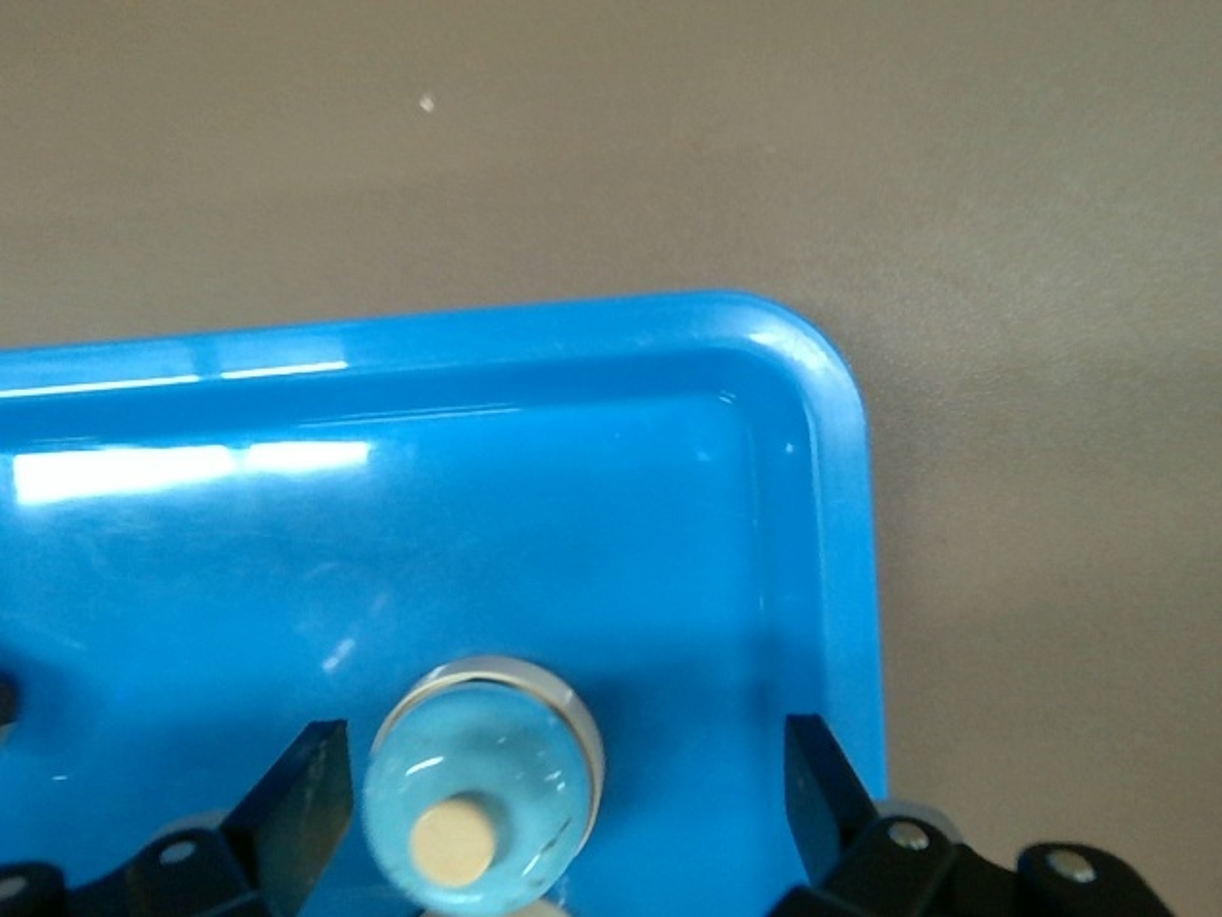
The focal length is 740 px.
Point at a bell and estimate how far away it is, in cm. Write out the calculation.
Location: (478, 788)
Opposite edges: (369, 764), (597, 810)
Apparent span = √((597 - 369)² + (810 - 764)²) = 233 px
Actual span ≈ 6.1 cm
Depth = focal length · actual span / apparent span = 740 · 6.1 / 233 = 19.4 cm
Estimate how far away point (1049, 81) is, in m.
0.20
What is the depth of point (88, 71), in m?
0.22
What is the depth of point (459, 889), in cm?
17.9
